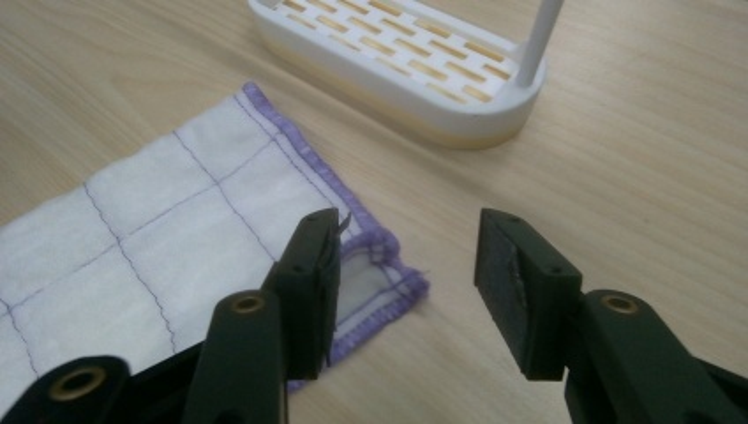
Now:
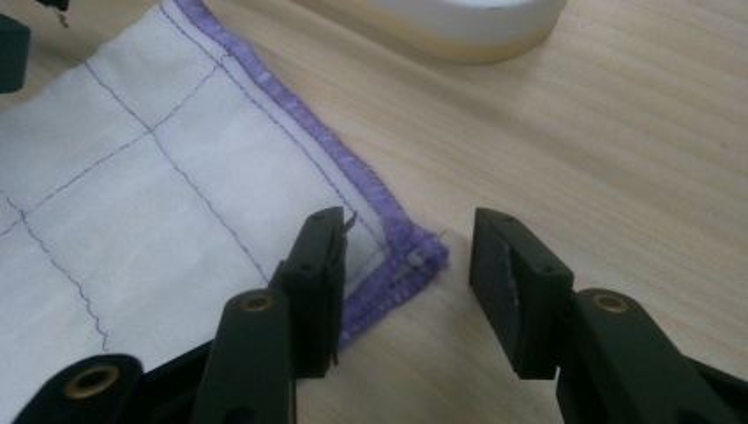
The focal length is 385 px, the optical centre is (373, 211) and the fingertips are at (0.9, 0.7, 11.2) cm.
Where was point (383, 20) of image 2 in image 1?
[396, 114]
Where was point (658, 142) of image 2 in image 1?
[598, 215]
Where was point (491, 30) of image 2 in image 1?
[474, 127]
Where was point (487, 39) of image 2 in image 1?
[472, 133]
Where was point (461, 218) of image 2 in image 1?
[445, 263]
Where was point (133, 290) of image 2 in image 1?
[196, 301]
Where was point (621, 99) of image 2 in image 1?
[571, 182]
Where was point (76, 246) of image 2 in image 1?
[157, 266]
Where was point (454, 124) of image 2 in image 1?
[445, 193]
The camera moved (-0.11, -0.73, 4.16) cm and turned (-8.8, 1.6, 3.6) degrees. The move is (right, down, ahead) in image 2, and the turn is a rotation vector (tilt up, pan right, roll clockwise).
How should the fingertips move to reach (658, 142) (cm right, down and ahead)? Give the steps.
In image 1: (598, 215)
Lens distortion: small
With the camera's turn undone = (598, 215) rotated by (8.8, -1.6, -3.6) degrees = (585, 142)
Shift in x = 585 - 658 = -73 px
Pixels from centre = 585 - 373 = 212 px
Depth = (focal length * move right - pixels from centre * move ahead) / shift = (385 * (-0.11) - 212 * 4.16) / (-73) = (-42.35 - 881.92) / (-73) = -924.27 / (-73) = 12.7 cm
Right of the camera = (x - centre x) * depth / focal length = (658 - 373) * 12.7 / 385 = 9.4 cm
Down from the camera = (y - centre y) * depth / focal length = (142 - 211) * 12.7 / 385 = -2.3 cm
Offset = (right, down, depth) - fingertips = (9.4, -2.3, 12.7) - (0.9, 0.7, 11.2) = (8.5, -3.0, 1.5) cm
Between the fingers? no
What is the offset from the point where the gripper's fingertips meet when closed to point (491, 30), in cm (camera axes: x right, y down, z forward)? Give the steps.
In image 1: (474, 127)
Lens distortion: small
With the camera's turn undone = (474, 127) rotated by (8.8, -1.6, -3.6) degrees = (460, 57)
Shift in x = 460 - 491 = -31 px
Pixels from centre = 460 - 373 = 87 px
Depth = (focal length * move right - pixels from centre * move ahead) / shift = (385 * (-0.11) - 87 * 4.16) / (-31) = (-42.35 - 361.92) / (-31) = -404.27 / (-31) = 13.0 cm
Right of the camera = (x - centre x) * depth / focal length = (491 - 373) * 13.0 / 385 = 4.0 cm
Down from the camera = (y - centre y) * depth / focal length = (30 - 211) * 13.0 / 385 = -6.1 cm
Offset = (right, down, depth) - fingertips = (4.0, -6.1, 13.0) - (0.9, 0.7, 11.2) = (3.1, -6.8, 1.8) cm
Between the fingers? no
